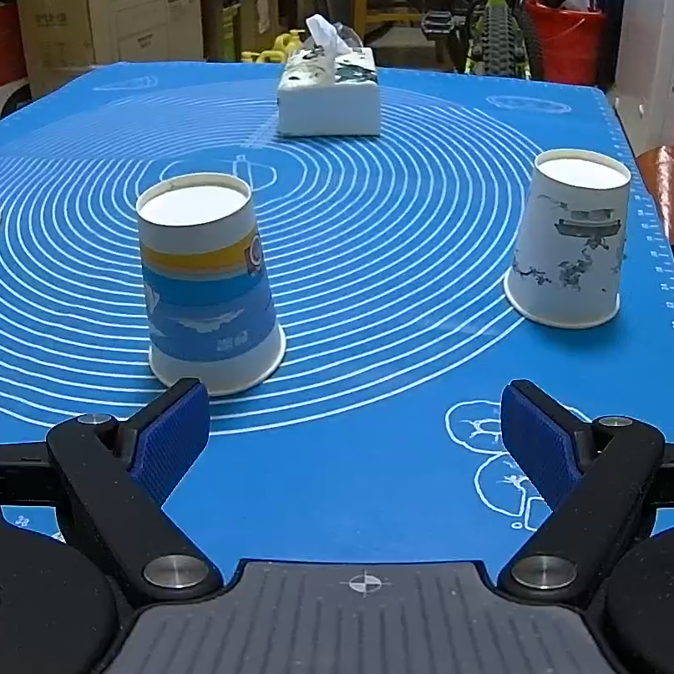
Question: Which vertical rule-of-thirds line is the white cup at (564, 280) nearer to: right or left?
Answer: right

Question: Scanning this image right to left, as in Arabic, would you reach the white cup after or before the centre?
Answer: before

